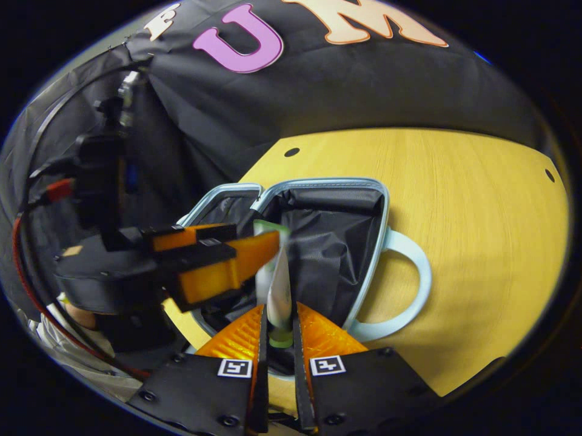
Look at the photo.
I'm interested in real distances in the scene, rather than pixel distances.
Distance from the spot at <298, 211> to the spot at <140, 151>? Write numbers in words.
Seventy-one centimetres.

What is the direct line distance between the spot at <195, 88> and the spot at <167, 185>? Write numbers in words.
Forty-nine centimetres.

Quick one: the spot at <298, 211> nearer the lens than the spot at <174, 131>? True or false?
True.

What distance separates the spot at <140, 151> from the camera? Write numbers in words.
Fifty-seven centimetres.

